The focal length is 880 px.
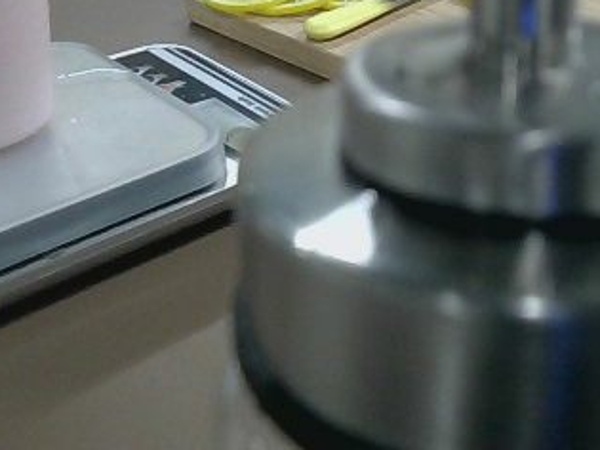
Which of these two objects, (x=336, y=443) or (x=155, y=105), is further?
(x=155, y=105)

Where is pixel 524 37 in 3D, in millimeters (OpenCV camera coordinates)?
(57, -48, 218)

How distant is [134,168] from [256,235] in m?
0.108

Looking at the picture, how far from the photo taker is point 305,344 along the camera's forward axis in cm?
23.1

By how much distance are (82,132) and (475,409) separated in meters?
0.212

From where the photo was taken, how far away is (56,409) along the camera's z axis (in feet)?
0.947

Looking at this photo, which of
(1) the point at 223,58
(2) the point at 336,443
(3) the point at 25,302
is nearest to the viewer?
(2) the point at 336,443

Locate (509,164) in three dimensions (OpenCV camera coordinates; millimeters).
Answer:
(53, -15, 217)

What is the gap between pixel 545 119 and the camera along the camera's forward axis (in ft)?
0.723

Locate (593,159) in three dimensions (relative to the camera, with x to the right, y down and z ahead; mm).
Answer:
(75, -17, 218)

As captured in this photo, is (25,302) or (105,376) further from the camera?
(25,302)

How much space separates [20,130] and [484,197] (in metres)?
0.198

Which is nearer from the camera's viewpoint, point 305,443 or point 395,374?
point 395,374

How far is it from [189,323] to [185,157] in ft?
0.212

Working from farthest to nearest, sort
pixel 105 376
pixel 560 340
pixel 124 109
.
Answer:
pixel 124 109 → pixel 105 376 → pixel 560 340

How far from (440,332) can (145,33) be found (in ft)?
1.272

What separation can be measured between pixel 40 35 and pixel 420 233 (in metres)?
0.187

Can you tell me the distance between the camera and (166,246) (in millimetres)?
357

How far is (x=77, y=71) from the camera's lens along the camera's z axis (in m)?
0.409

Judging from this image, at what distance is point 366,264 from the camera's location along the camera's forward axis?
8.45 inches

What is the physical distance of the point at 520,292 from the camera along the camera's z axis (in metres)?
0.205

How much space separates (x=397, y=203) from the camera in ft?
0.756

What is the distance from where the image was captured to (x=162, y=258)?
350 millimetres
